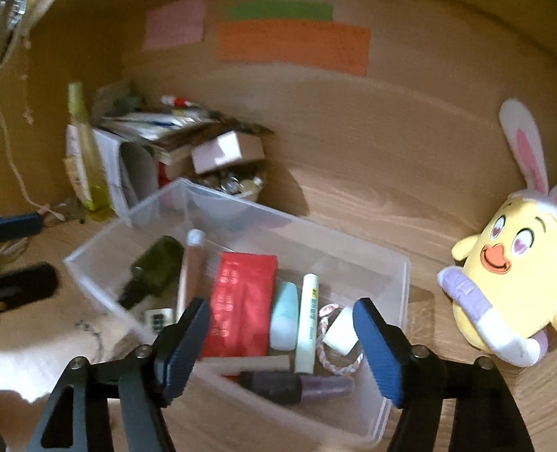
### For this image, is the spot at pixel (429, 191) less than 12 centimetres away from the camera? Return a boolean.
False

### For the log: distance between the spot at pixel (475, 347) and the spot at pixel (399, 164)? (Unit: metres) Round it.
0.25 metres

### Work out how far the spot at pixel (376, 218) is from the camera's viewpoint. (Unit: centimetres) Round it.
32 centimetres

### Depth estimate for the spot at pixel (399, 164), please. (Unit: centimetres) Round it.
27 centimetres

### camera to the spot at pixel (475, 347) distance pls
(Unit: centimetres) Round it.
19 centimetres

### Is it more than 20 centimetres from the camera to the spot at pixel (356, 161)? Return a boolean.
True

